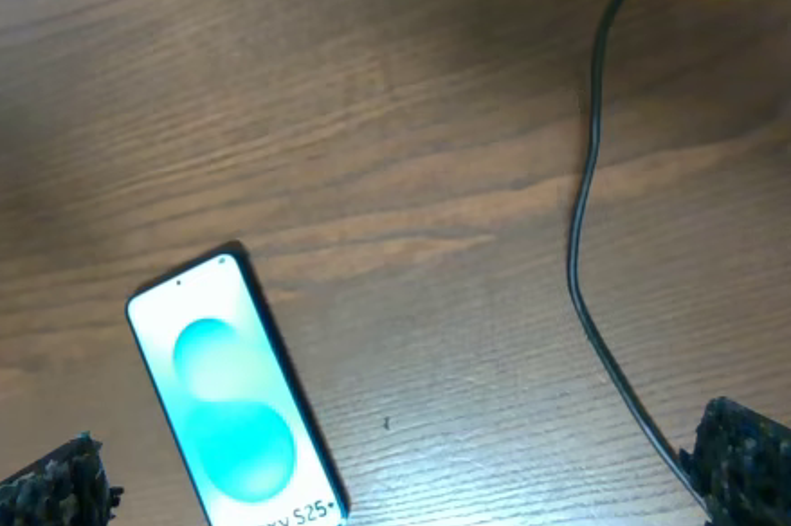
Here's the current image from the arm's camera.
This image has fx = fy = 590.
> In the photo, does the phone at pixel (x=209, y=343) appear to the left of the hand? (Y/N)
Y
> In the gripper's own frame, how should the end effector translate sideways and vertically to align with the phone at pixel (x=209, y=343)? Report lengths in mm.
92mm to the left, 100mm down
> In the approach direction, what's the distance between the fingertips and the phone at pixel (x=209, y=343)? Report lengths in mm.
Roughly 196mm
